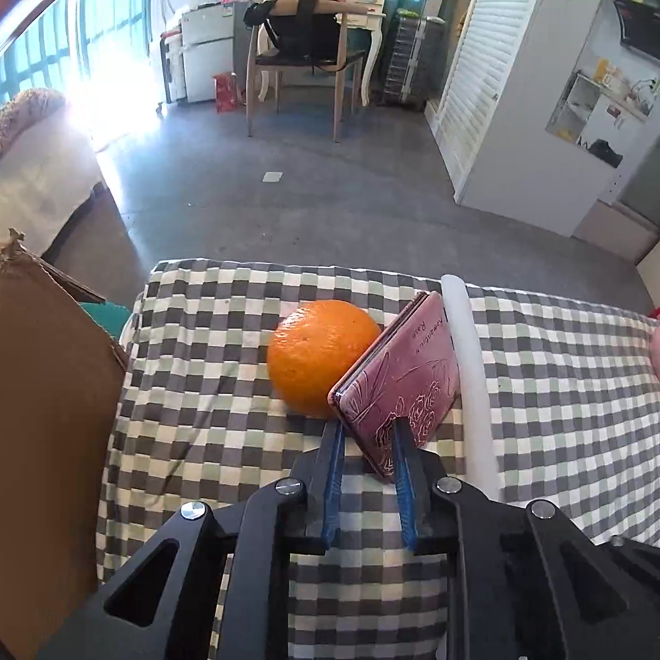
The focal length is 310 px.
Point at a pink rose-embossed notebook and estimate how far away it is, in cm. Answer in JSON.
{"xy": [403, 376], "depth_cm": 12.8}
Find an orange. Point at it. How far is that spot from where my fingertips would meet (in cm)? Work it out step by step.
Where the fingertips would meet: at (364, 429), depth ≈ 13.1 cm
Orange: at (319, 363), depth ≈ 12.7 cm
Ahead = object depth - fingertip depth = 12.7 - 13.1 = -0.4 cm
Right of the fingertips ≈ -1.8 cm
Down from the fingertips ≈ -2.8 cm
Distance = sqrt(ahead^2 + right^2 + down^2) = sqrt((-0.4)^2 + (-1.8)^2 + (-2.8)^2) = 3.4 cm
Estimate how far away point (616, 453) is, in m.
0.164
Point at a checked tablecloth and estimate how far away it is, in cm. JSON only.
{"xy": [570, 386], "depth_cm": 18.2}
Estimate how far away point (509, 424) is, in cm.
16.6
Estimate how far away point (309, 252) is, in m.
0.897
